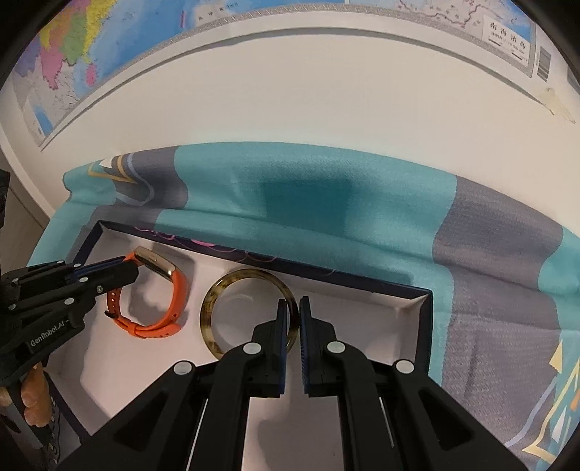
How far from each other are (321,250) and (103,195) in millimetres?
366

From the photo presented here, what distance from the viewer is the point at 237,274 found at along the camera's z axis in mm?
143

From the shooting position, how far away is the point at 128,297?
152 millimetres

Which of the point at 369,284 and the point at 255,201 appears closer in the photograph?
the point at 369,284

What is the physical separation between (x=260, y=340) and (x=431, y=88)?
0.577 ft

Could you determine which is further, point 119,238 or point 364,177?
point 119,238

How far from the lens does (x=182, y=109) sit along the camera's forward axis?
0.158m

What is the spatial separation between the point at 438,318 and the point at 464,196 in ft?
0.316

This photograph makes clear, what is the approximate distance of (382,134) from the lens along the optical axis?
0.137 meters

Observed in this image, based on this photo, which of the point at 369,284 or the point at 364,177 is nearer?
the point at 369,284

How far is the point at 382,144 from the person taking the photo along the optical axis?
0.144 metres

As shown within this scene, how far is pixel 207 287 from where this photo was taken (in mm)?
149

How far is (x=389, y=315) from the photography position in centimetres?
12.7

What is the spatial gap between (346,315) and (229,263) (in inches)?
3.25

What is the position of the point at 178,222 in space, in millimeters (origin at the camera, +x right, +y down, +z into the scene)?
(-104, -26, 185)

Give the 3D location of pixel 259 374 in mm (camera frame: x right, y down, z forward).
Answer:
(-11, 43, 68)

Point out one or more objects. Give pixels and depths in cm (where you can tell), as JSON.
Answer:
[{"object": "watch", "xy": [169, 312], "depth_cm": 12.5}, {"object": "map", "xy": [108, 40]}, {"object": "box wall", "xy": [430, 319], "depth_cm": 9.6}]

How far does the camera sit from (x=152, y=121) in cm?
17.4
